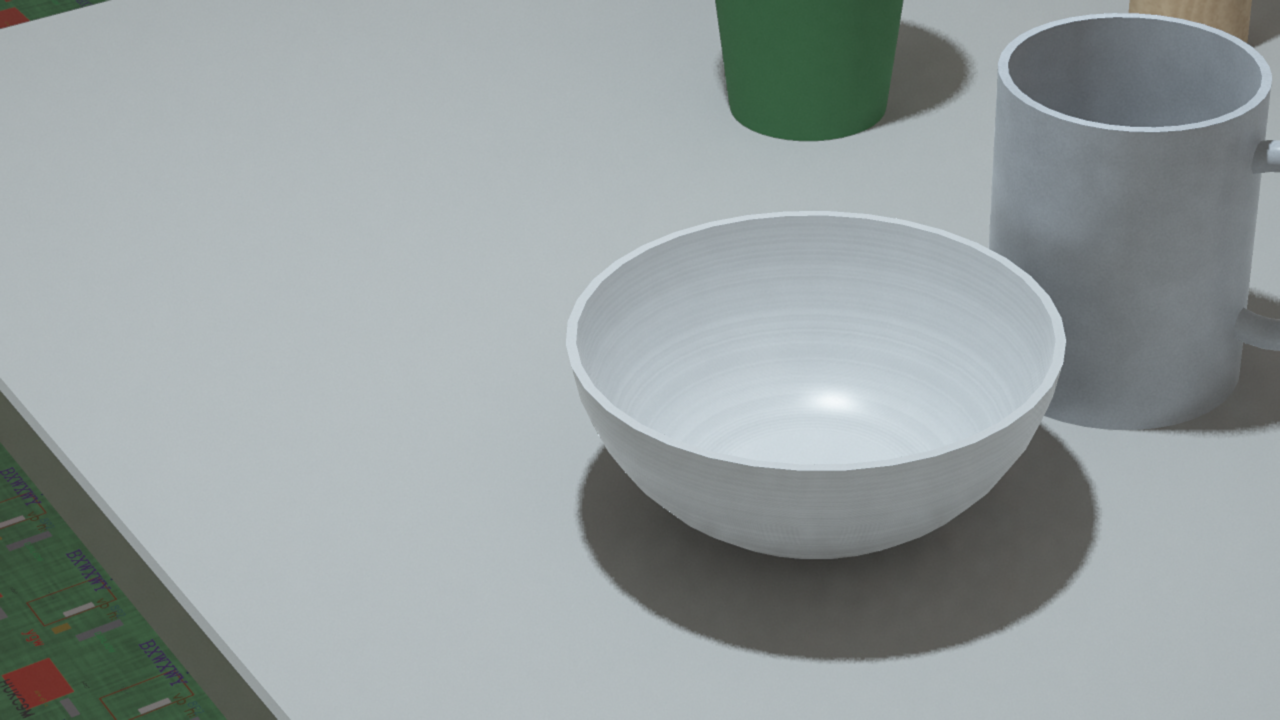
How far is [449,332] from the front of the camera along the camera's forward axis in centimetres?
92.1

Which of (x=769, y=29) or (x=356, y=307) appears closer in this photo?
(x=356, y=307)

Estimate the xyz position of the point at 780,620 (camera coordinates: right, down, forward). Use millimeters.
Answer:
(40, 74, 782)

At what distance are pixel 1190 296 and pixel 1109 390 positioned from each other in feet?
0.130

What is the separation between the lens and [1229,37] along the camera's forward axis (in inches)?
33.83

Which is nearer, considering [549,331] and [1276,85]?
[549,331]

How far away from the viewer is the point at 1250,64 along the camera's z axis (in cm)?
84.9

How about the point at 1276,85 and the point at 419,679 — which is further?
the point at 1276,85

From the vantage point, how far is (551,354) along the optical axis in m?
0.907

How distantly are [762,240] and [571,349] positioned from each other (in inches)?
3.76

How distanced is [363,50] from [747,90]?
173 mm

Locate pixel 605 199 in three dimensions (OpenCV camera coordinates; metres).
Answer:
(-0.013, -0.058, 0.998)

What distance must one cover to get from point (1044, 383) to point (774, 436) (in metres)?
0.108

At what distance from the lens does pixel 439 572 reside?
31.71 inches

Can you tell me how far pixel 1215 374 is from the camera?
33.96 inches

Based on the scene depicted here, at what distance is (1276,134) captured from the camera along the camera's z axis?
1.029 m

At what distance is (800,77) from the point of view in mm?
1015
